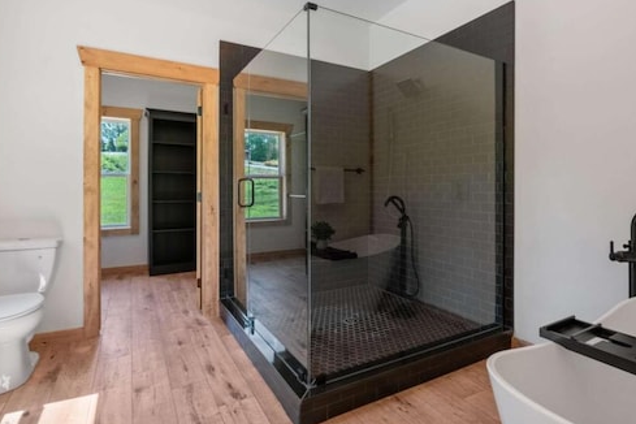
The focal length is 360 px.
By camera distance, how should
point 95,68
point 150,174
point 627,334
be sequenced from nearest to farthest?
point 627,334 → point 95,68 → point 150,174

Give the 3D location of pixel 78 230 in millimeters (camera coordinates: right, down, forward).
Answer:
(-1674, 123, 2730)

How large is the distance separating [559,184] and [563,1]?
1.05 m

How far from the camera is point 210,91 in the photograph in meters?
3.08

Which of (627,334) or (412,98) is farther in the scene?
(412,98)

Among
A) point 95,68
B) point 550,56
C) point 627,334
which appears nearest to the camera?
point 627,334

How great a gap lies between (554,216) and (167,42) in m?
3.03

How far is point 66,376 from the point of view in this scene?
2.26 meters

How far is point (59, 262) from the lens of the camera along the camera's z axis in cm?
271

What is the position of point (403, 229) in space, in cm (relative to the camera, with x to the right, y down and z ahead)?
(73, 14, 302)

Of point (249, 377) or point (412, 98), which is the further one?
point (412, 98)

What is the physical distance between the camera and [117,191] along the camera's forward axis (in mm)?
4764

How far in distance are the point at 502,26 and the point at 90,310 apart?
137 inches

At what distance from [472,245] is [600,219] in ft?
2.87

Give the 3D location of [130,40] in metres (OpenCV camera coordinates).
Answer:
(-1.38, -1.28, 2.76)

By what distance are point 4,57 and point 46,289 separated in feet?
4.99

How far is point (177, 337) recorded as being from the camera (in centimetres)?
276

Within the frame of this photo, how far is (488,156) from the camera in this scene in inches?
96.8

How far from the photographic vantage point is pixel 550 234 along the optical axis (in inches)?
82.7

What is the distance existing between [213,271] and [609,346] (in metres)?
2.75

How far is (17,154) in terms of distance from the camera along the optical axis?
255 cm

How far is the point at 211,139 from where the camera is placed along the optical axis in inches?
122

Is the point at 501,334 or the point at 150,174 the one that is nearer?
the point at 501,334
